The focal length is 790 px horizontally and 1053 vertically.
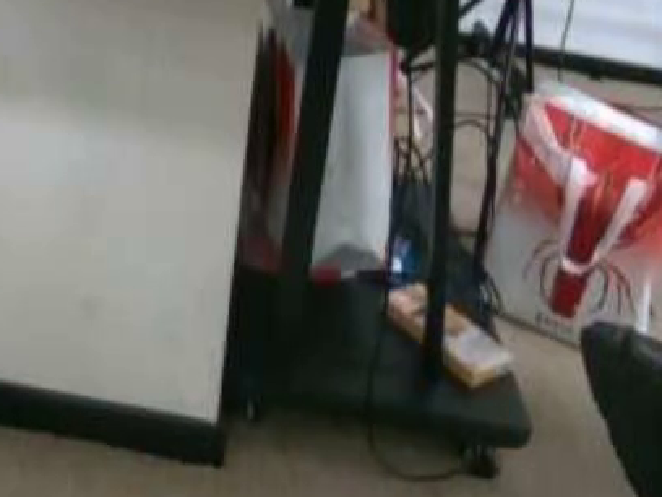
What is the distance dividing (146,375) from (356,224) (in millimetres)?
351

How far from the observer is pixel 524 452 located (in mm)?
1175

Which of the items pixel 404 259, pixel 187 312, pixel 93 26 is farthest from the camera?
pixel 404 259

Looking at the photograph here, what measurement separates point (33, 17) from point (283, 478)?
20.34 inches

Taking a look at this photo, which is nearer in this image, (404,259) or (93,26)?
(93,26)

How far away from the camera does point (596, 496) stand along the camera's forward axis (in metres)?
1.133

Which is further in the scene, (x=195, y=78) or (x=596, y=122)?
(x=596, y=122)

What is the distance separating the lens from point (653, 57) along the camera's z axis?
9.981ft

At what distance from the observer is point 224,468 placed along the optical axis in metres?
0.995

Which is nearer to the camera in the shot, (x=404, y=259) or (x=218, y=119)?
(x=218, y=119)

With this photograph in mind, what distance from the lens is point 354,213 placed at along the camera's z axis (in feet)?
3.729

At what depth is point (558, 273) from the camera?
1.395 metres

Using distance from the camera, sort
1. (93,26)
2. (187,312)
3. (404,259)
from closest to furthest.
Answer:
(93,26)
(187,312)
(404,259)

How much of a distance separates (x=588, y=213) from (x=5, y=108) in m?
0.922

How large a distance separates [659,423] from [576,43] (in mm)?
3064

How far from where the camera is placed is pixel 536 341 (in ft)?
4.664

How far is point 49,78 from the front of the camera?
0.821 meters

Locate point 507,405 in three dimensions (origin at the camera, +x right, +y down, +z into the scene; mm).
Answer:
(229, 160, 1108)

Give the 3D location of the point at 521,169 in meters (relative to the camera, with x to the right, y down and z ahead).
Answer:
(0.307, -0.093, 1.398)

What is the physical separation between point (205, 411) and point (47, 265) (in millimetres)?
237

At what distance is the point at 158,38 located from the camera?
81.8cm

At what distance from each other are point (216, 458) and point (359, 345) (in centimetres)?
25.2

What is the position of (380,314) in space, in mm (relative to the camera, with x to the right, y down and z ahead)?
(69, 76, 1206)
